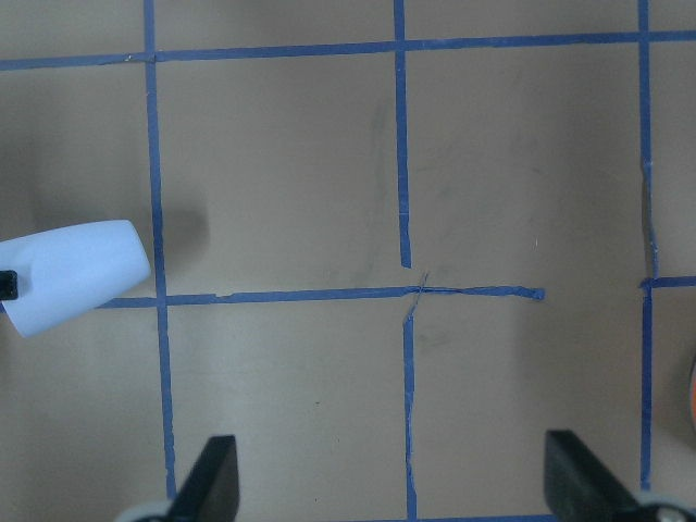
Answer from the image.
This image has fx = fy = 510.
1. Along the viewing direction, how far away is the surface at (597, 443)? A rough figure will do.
509 millimeters
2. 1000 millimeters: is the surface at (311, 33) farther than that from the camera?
no
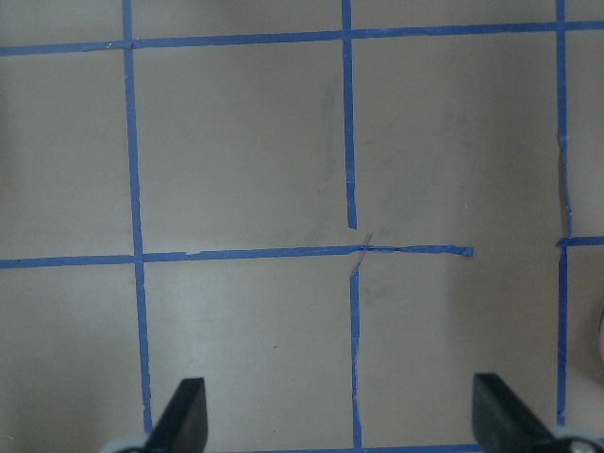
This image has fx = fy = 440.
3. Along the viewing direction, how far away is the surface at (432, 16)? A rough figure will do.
481 millimeters
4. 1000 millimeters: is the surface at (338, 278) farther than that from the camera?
no
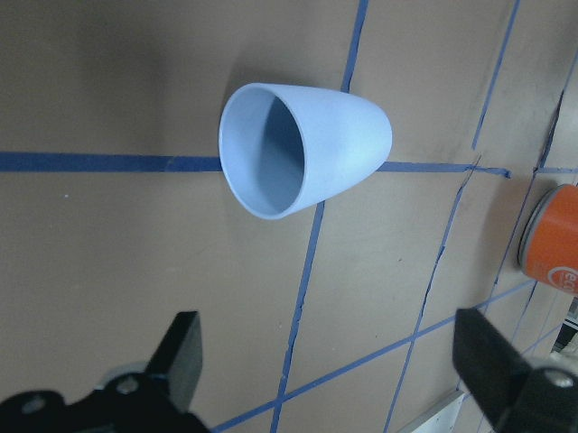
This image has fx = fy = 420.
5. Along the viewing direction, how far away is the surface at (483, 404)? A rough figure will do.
122 millimeters
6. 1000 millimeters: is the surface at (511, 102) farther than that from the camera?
no
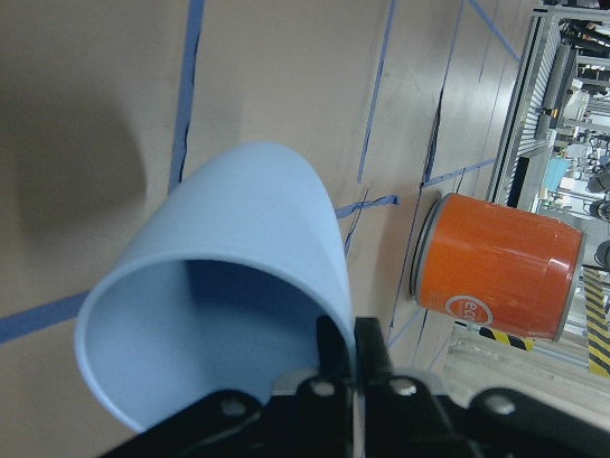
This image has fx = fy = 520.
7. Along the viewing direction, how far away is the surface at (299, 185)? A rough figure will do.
187 millimeters
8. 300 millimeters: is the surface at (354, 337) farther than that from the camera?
no
